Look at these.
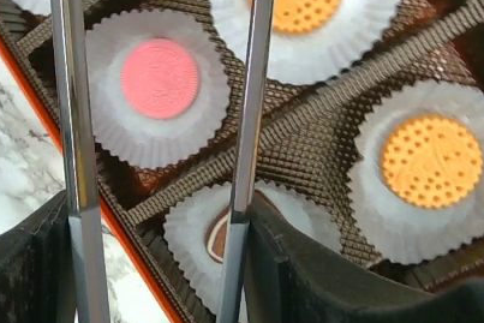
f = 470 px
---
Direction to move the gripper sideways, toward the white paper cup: right.
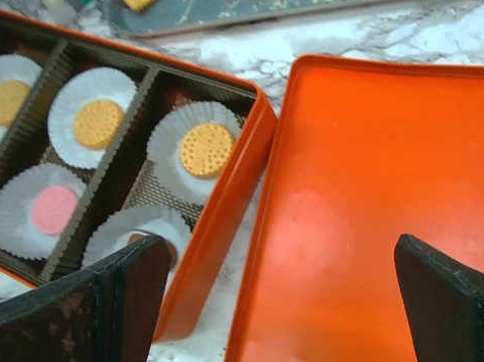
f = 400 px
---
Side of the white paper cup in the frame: left.
